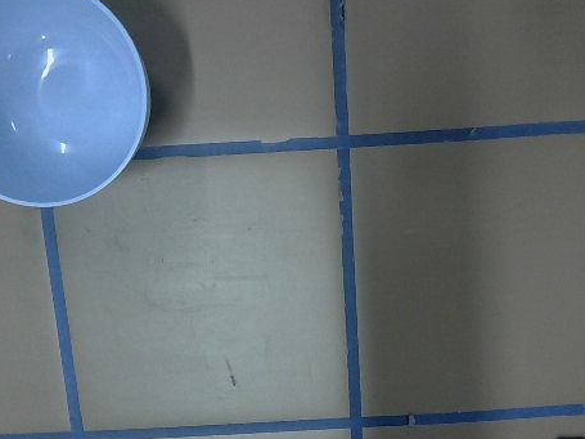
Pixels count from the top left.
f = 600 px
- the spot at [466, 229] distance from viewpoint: 18.7 in
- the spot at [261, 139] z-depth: 18.5 in
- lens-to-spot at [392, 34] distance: 17.9 in
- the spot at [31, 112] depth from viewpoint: 18.3 in
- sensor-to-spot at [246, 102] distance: 18.4 in
